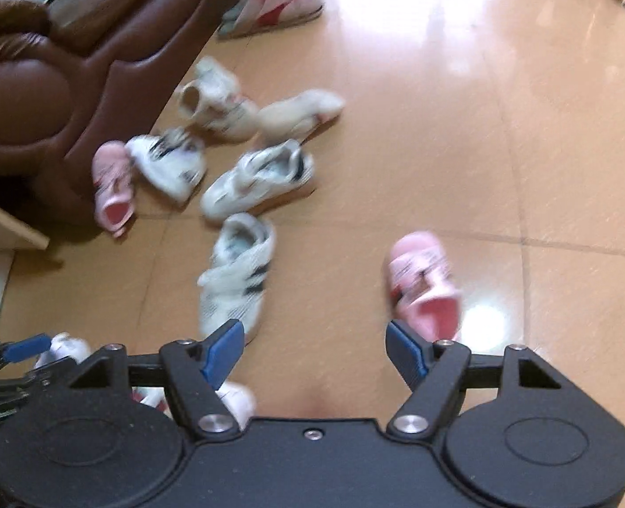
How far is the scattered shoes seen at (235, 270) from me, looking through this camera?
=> Looks like 0.350 meters.
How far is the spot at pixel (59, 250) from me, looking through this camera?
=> Looks like 0.514 meters.
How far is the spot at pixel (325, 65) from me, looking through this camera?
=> Looks like 0.526 meters.
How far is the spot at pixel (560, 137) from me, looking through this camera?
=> Looks like 0.376 meters.
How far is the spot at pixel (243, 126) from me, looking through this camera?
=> Looks like 0.468 meters.
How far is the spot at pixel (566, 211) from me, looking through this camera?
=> Looks like 0.339 meters.
